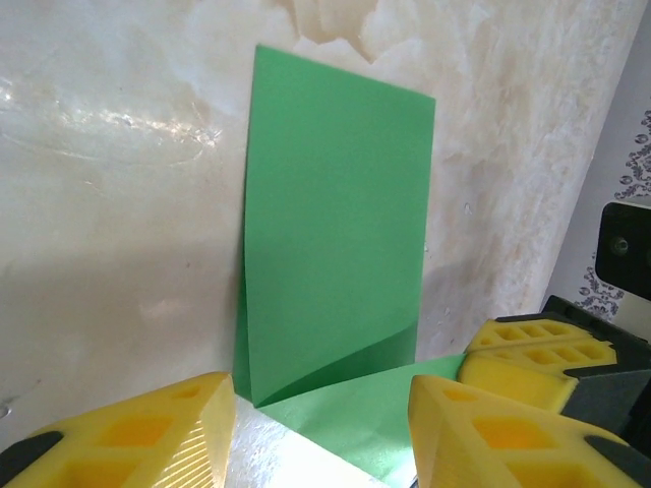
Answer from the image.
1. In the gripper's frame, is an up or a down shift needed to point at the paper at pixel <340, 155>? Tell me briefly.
The gripper should go up.
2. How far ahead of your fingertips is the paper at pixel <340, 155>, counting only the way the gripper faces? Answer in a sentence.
Along where the gripper points, the separation between its tips and the paper at pixel <340, 155> is 6 cm.
